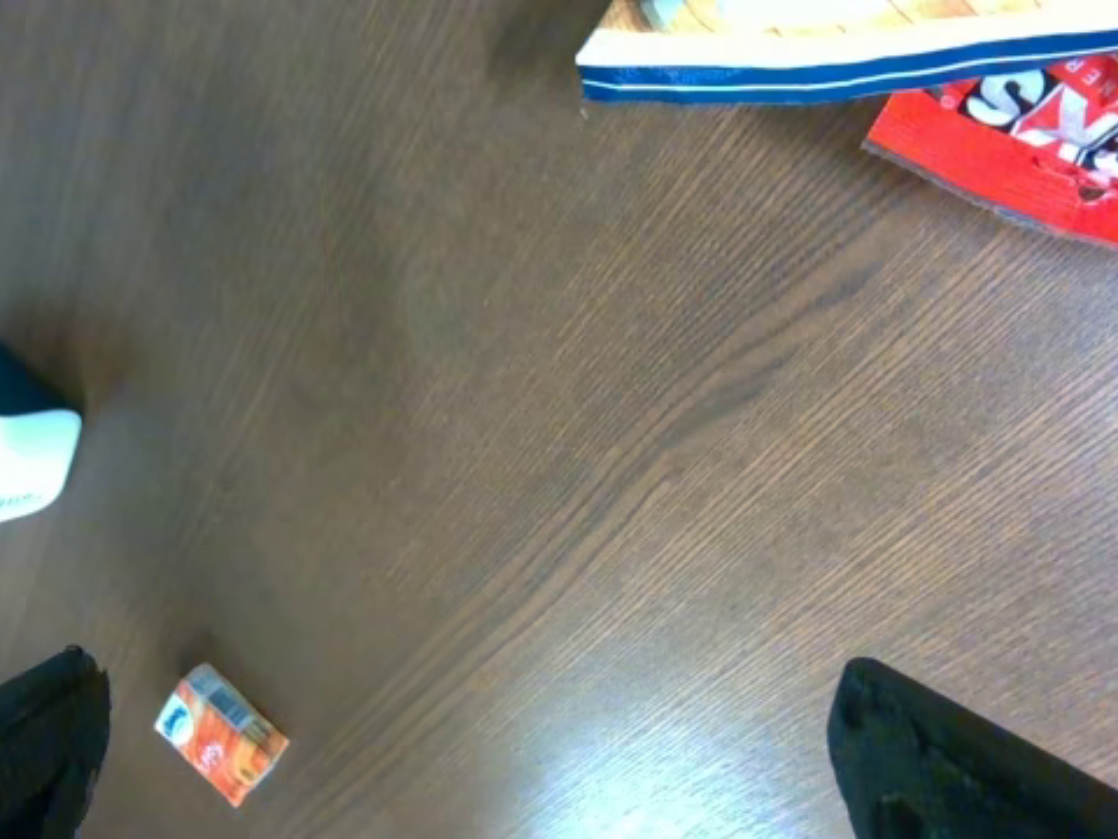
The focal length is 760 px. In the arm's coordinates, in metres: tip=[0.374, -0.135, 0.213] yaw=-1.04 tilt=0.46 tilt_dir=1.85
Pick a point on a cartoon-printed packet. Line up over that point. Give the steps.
Cartoon-printed packet: pixel (676, 50)
Where the gripper would land: (721, 346)
Gap right in the picture ≈ -0.010 m
Gap up in the picture ≈ 0.093 m
Picture right, in the arm's axes = (cos(yaw), sin(yaw)) = (cos(-1.04), sin(-1.04)) = (0.506, -0.862)
Picture up, in the arm's axes = (-sin(yaw), cos(yaw)) = (0.862, 0.506)
Move = gap right × picture right + gap up × picture up = -0.010 × (0.506, -0.862) + 0.093 × (0.862, 0.506) = (0.075, 0.056) m
Goal = tip + move = (0.374, -0.135) + (0.075, 0.056) = (0.449, -0.079) m
Length of the move = √(0.075² + 0.056²) = 0.094 m
Lined up already (within 0.02 m)? 0.094 ≥ 0.02, so no
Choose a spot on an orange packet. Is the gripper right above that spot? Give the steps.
Orange packet: pixel (217, 730)
Where the gripper would land: (721, 346)
Gap right in the picture ≈ -0.269 m
Gap up in the picture ≈ -0.267 m
Picture right, in the arm's axes = (cos(yaw), sin(yaw)) = (cos(-1.04), sin(-1.04)) = (0.506, -0.862)
Picture up, in the arm's axes = (-sin(yaw), cos(yaw)) = (0.862, 0.506)
Move = gap right × picture right + gap up × picture up = -0.269 × (0.506, -0.862) + (-0.267) × (0.862, 0.506) = (-0.366, 0.097) m
Goal = tip + move = (0.374, -0.135) + (-0.366, 0.097) = (0.008, -0.038) m
Length of the move = √((-0.366)² + 0.097²) = 0.379 m
Lined up (within 0.02 m)? 0.379 ≥ 0.02, so no
